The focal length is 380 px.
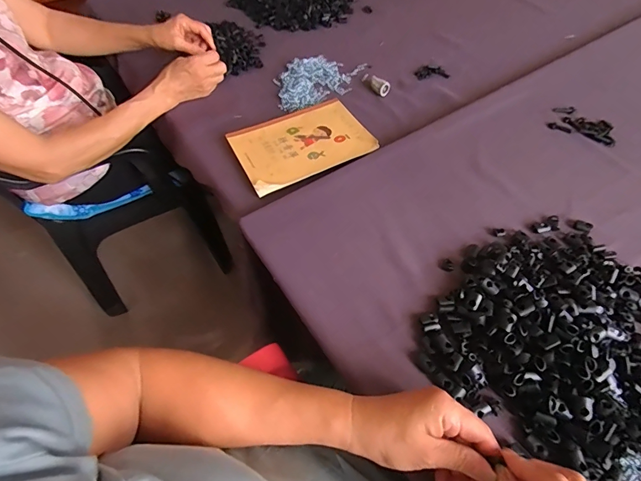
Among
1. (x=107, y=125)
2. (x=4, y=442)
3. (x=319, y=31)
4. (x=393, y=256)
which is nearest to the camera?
(x=4, y=442)

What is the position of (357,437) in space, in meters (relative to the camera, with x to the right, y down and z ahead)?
(0.031, 0.163, 0.313)

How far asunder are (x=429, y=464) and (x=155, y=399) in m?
0.23

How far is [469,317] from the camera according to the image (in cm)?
40.4

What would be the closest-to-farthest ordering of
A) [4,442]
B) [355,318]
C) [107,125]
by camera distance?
1. [4,442]
2. [355,318]
3. [107,125]

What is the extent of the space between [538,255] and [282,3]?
828 mm

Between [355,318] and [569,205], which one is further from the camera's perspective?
[569,205]

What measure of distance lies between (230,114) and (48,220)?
463 millimetres

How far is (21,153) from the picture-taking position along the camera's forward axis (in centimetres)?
55.9

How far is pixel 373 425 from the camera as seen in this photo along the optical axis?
0.31 metres

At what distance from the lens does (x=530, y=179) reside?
1.808 feet

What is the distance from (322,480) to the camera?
1.074ft

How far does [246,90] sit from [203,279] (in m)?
0.59

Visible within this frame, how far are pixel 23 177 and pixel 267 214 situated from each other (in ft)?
1.35

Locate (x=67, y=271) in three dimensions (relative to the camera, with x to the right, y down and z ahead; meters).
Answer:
(-1.257, 0.152, 1.923)

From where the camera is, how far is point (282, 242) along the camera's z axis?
1.598 feet

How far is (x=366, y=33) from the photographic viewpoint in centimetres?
85.0

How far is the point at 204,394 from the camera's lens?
326 millimetres

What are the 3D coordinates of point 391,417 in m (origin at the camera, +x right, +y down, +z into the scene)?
(0.059, 0.146, 0.311)

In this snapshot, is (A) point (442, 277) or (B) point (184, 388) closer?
(B) point (184, 388)

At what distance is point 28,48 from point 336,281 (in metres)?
0.67

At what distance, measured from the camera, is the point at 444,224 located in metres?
0.51

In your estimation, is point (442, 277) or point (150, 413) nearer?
point (150, 413)
